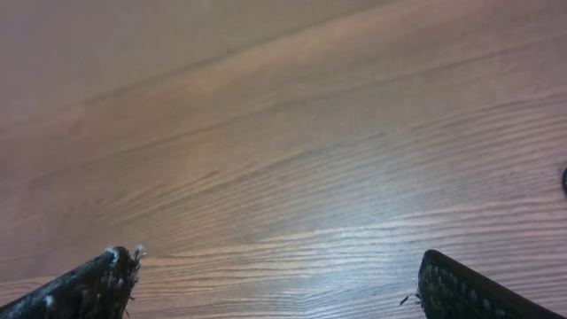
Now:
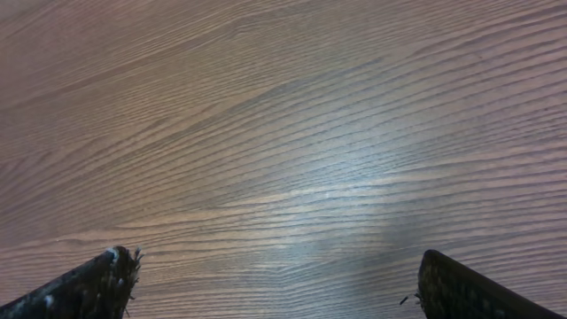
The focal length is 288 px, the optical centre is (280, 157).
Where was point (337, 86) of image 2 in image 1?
[352, 152]
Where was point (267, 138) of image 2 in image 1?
[297, 189]
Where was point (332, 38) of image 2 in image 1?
[348, 118]
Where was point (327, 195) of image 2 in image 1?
[343, 235]
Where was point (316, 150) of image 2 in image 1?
[335, 199]
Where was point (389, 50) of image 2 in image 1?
[391, 127]
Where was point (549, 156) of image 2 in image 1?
[517, 209]
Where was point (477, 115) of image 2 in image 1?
[460, 177]
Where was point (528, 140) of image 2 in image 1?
[500, 197]
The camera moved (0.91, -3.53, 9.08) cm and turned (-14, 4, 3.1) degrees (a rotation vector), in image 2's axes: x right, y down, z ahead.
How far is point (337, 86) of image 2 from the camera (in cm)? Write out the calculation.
Match in image 1: (352, 152)
Lens distortion: small
With the camera's turn undone = (352, 152) rotated by (14, -4, -3.1) degrees = (331, 77)
Shift in y = 77 - 86 = -9 px, too small to triangulate
Depth ~ 30.8 cm
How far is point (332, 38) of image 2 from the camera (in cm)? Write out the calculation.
Match in image 1: (348, 118)
Lens distortion: small
With the camera's turn undone = (348, 118) rotated by (14, -4, -3.1) degrees = (327, 40)
Shift in x = 327 - 332 = -5 px, too small to triangulate
Depth ~ 32.0 cm
